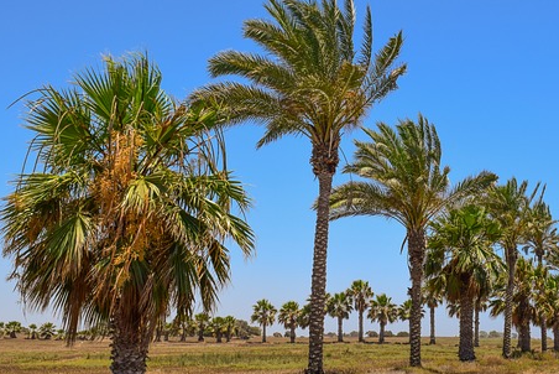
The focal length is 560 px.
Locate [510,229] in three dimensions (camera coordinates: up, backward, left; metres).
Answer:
(-3.23, -41.81, -17.62)

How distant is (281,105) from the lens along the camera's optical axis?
76.7 ft

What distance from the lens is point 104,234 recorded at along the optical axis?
13.3 m

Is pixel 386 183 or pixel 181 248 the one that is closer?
pixel 181 248

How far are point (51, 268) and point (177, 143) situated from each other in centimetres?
409

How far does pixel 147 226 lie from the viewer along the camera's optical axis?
1293 cm

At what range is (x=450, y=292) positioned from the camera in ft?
120

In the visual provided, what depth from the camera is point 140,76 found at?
1431 centimetres

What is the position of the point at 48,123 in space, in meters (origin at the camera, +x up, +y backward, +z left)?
(1.52, -14.15, 5.54)

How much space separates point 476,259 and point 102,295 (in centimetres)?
2785

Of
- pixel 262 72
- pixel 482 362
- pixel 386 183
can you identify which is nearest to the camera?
pixel 262 72

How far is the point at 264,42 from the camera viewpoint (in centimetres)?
2294

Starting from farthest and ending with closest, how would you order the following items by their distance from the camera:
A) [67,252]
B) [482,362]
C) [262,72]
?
[482,362], [262,72], [67,252]

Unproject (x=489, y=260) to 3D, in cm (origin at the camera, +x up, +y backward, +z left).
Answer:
(-477, -3561, -1363)

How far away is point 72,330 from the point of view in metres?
13.0

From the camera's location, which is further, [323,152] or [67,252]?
[323,152]

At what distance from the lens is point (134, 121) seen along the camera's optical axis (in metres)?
13.6

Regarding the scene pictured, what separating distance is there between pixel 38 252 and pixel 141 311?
8.65 ft

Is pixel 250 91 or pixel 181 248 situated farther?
pixel 250 91

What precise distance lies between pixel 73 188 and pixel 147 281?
9.31ft

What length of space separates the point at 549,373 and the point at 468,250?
413 inches

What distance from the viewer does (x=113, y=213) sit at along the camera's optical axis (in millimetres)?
13165

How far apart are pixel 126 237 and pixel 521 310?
48496 mm
